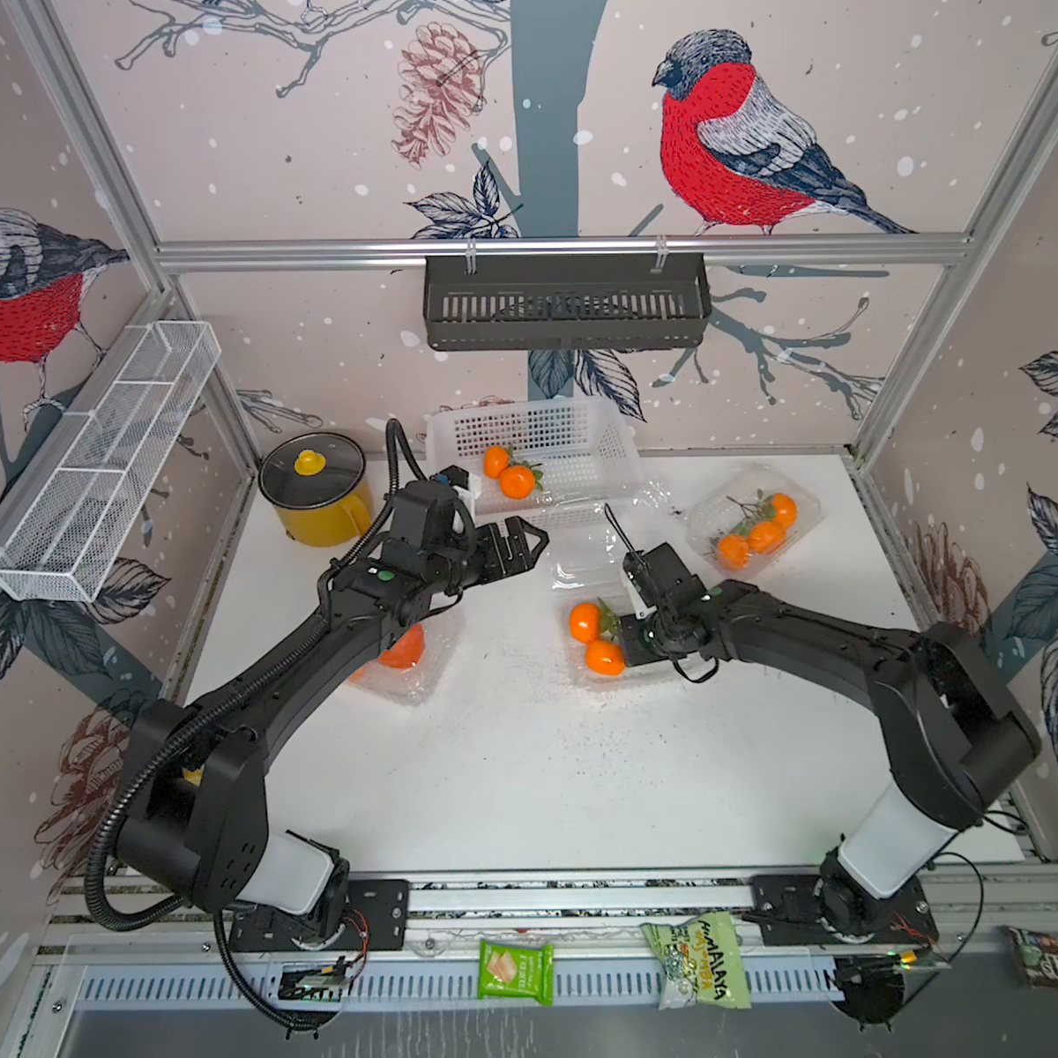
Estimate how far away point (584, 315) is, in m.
1.072
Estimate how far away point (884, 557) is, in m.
1.084
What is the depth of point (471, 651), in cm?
97.3
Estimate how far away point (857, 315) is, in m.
1.057
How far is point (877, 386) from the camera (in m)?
1.166
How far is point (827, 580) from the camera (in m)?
1.051
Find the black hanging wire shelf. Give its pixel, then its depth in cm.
(471, 306), 95.5 cm
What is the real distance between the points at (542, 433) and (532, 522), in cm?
23.2
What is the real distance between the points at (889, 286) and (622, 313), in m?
0.416
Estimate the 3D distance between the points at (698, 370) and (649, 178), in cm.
35.6
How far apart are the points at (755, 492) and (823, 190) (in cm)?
47.5
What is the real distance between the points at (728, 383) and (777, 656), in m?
0.692
